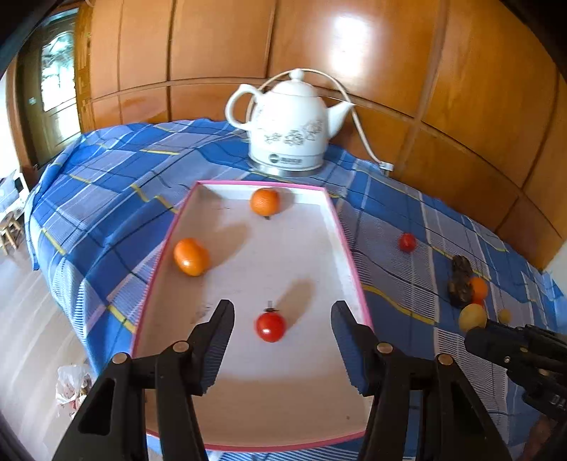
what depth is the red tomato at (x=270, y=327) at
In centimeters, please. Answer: The estimated depth of the red tomato at (x=270, y=327) from the camera is 16.0 centimeters.
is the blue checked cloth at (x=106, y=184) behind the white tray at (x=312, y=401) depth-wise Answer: yes
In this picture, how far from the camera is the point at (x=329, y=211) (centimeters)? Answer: From the lens, the point at (x=329, y=211) is about 27.3 centimeters away.
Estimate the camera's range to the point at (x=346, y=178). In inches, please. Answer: The point at (x=346, y=178) is at a depth of 16.0 inches.
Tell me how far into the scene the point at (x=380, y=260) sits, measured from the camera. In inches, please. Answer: In this image, the depth of the point at (x=380, y=260) is roughly 10.3 inches.
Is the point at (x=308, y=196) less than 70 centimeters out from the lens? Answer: yes
